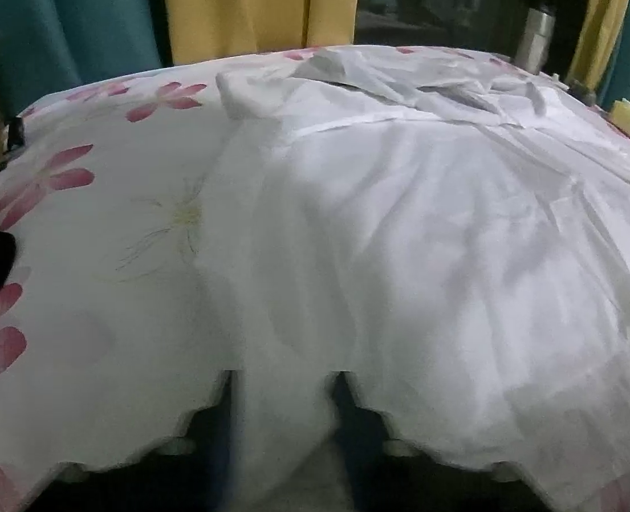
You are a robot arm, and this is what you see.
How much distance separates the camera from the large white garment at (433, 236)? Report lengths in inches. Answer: Its depth is about 7.0in.
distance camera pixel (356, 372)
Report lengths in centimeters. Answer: Depth: 12.3cm.
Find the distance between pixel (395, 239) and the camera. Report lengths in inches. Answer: Maybe 6.8in.
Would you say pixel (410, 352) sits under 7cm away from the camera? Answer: No
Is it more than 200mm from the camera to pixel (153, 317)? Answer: No
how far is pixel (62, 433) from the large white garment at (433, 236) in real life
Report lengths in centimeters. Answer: It's about 19.2cm.
